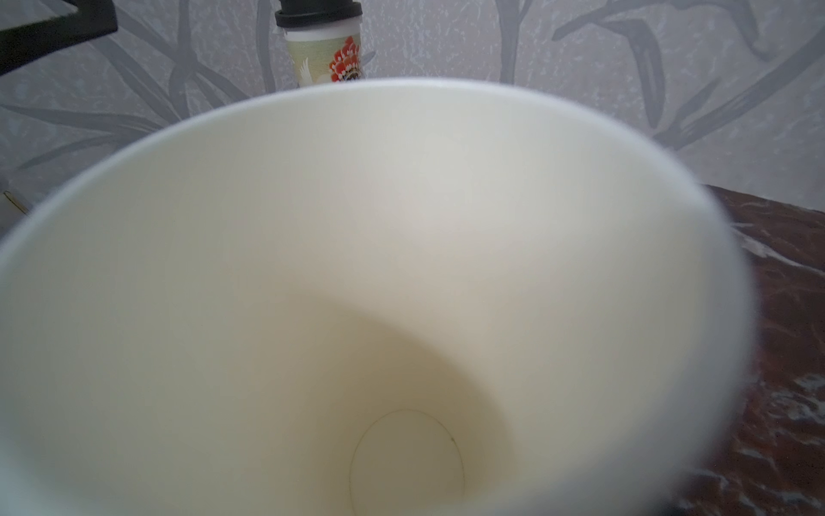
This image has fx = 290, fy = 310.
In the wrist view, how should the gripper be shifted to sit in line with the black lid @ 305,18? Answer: 9.6 cm to the left and 15.7 cm up
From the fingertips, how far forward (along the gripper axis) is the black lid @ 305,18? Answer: 28.0 cm
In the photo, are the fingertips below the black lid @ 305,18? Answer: yes
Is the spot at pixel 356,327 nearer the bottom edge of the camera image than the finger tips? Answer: no
